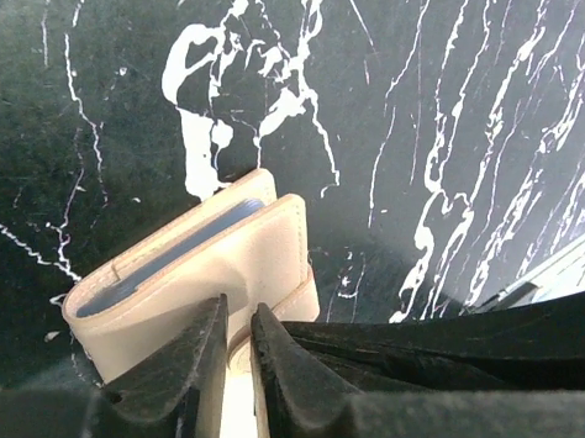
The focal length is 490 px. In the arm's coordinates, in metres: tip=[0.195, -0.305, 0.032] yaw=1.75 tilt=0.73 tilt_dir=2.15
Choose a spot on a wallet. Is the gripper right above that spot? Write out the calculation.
Wallet: at (238, 246)
Going straight down, the gripper lands at: (232, 309)
Gap right in the image ≈ 0.002 m
Gap up in the image ≈ 0.023 m
Image right, in the arm's axes = (cos(yaw), sin(yaw)) = (cos(1.75), sin(1.75)) = (-0.178, 0.984)
Image up, in the arm's axes = (-sin(yaw), cos(yaw)) = (-0.984, -0.178)
Move = gap right · image right + gap up · image up = 0.002 · (-0.178, 0.984) + 0.023 · (-0.984, -0.178) = (-0.023, -0.002) m
Goal = tip + move = (0.195, -0.305) + (-0.023, -0.002) = (0.172, -0.307) m
Length of the move = √((-0.023)² + (-0.002)²) = 0.023 m
Lined up (within 0.02 m)? 0.023 ≥ 0.02, so no
